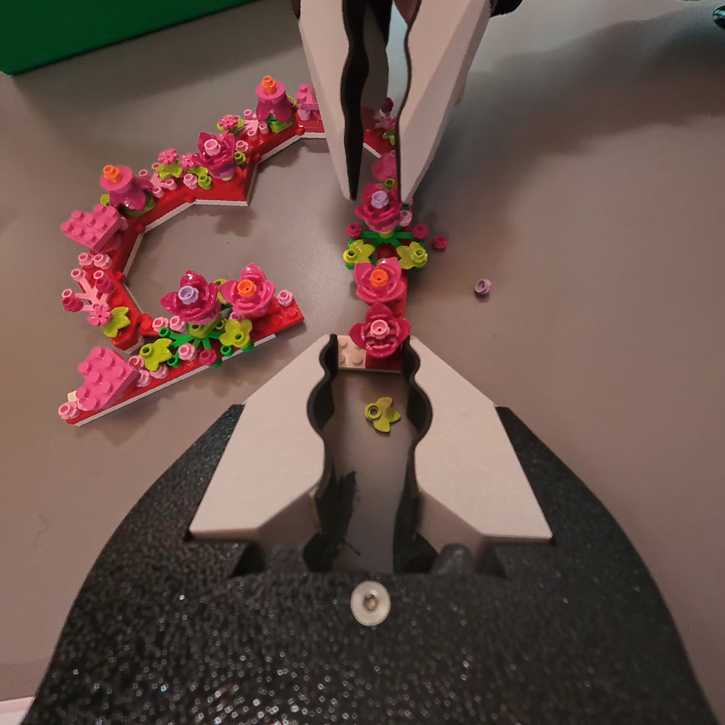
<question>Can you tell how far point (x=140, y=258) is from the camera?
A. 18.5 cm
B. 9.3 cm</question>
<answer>A</answer>
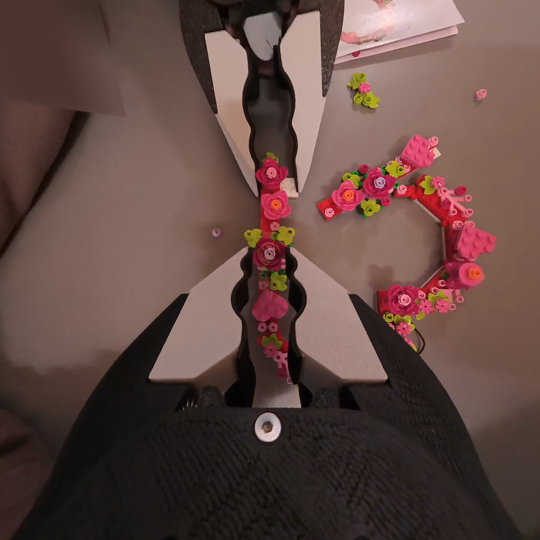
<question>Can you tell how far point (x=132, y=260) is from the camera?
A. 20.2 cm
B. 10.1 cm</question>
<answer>A</answer>
